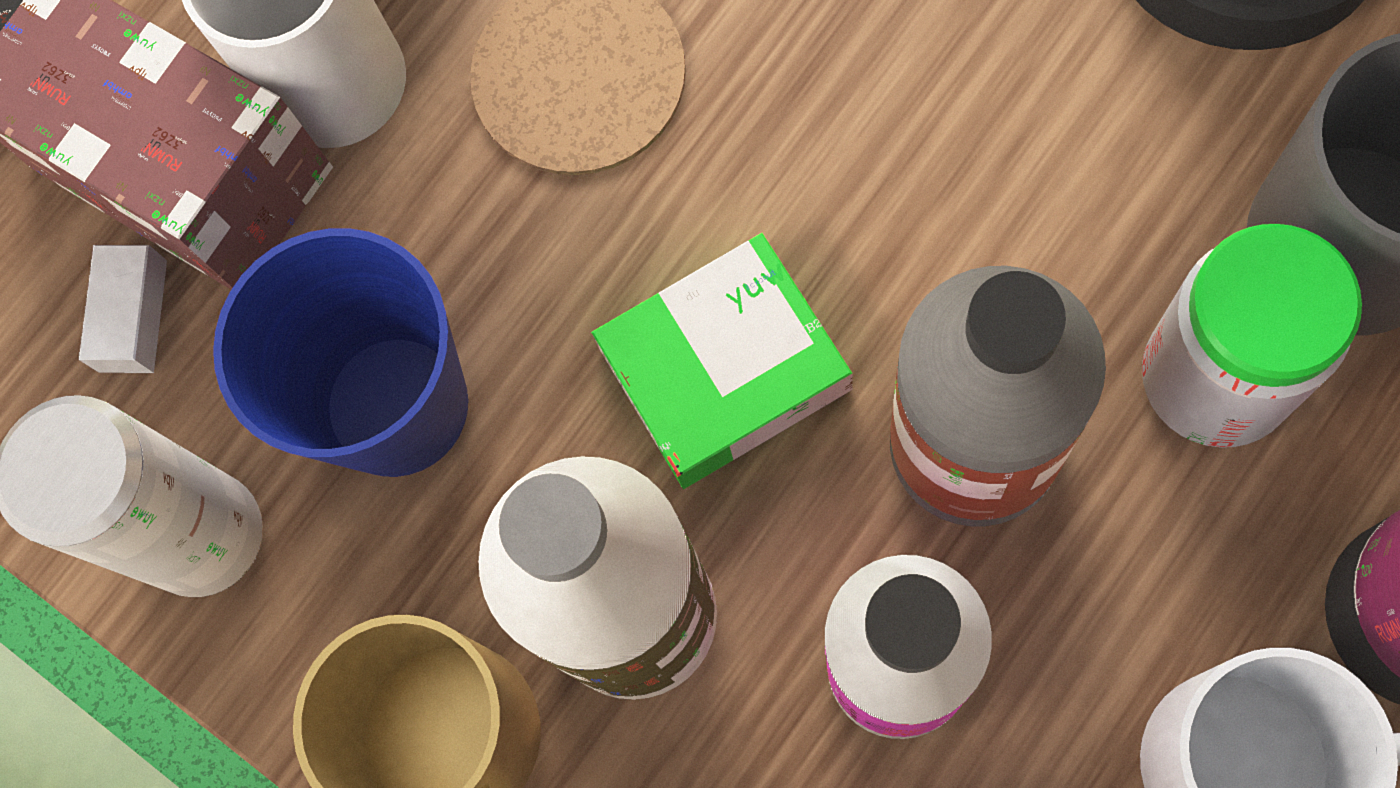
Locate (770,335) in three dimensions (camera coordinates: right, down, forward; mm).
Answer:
(28, -24, 685)

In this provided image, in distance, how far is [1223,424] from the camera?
647mm

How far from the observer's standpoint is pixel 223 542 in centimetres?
66.5

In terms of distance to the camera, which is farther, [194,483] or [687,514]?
[687,514]

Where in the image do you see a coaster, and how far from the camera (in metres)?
[577,81], 0.745 metres

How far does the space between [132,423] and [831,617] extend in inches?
9.88

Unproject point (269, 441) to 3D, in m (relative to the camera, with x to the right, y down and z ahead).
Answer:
(-0.156, 0.017, 0.617)

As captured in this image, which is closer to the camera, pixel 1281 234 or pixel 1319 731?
pixel 1281 234

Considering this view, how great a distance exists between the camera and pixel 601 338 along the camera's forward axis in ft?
2.265

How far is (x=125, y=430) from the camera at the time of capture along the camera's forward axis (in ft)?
1.920

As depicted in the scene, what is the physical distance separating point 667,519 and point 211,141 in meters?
0.264

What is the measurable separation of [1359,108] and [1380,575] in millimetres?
192

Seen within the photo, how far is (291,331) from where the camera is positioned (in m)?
0.675

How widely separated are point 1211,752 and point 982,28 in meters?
0.318

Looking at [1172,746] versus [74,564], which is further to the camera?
[74,564]

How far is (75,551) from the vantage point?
1.935ft

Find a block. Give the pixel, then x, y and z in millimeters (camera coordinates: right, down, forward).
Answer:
(123,309), at (-243, -36, 716)

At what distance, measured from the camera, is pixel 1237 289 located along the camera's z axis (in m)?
0.595

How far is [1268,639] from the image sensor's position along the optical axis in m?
0.665
